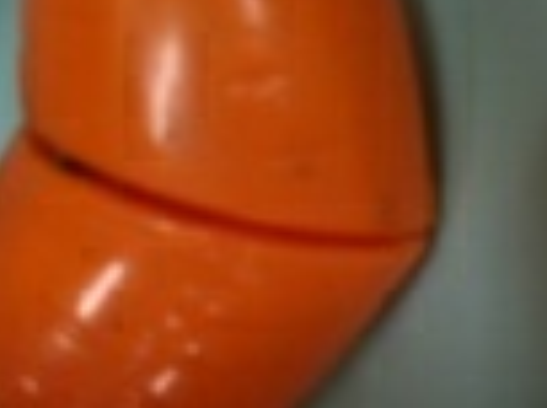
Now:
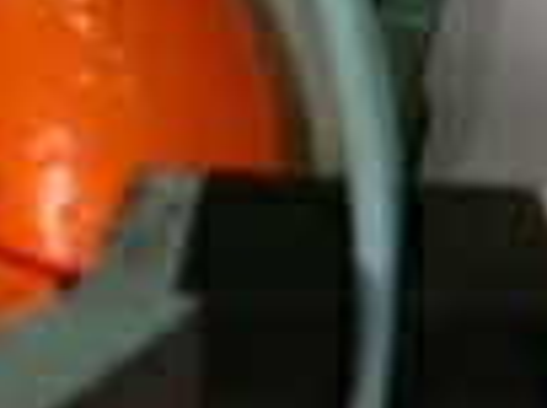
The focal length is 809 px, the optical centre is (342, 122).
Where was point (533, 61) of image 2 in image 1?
out of view
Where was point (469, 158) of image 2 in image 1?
out of view
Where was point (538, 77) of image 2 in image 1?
out of view
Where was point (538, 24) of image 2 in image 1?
out of view
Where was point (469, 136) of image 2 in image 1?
out of view
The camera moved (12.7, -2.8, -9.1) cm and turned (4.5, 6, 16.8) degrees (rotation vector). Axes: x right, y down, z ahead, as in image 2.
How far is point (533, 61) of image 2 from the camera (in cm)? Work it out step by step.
In image 1: out of view, so can't triangulate
Depth ≈ 21.2 cm
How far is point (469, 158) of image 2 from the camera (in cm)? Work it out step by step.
In image 1: out of view, so can't triangulate
Depth ≈ 21.8 cm
